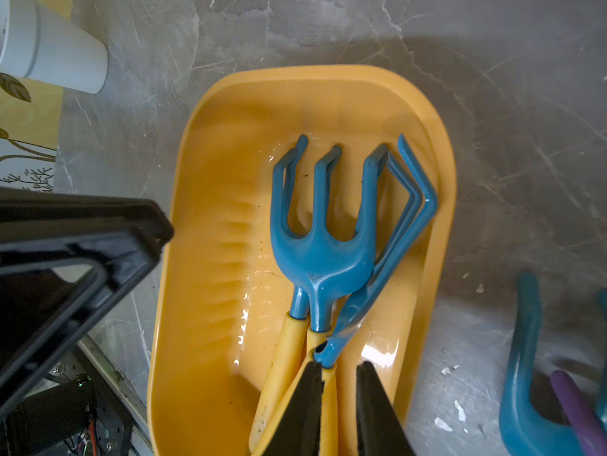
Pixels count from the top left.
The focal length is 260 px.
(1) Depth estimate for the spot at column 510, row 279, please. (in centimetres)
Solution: It's about 12.4 cm away.
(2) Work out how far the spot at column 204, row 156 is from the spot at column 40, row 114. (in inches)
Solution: 21.7 in
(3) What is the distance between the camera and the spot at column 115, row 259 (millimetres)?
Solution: Roughly 86 mm from the viewpoint.
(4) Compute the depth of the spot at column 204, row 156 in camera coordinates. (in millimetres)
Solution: I'd estimate 181 mm.
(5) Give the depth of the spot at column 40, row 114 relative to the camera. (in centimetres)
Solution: 52.2 cm from the camera.
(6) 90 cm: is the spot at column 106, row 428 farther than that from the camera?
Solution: No.
